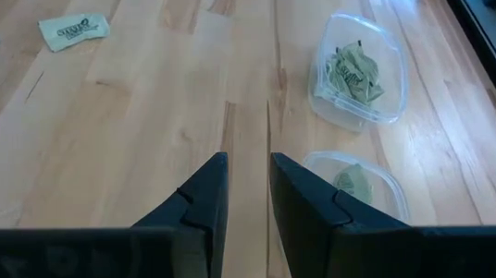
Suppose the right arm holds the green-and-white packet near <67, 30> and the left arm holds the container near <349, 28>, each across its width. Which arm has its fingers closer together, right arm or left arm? right arm
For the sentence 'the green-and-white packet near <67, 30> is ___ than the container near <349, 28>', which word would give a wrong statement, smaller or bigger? bigger
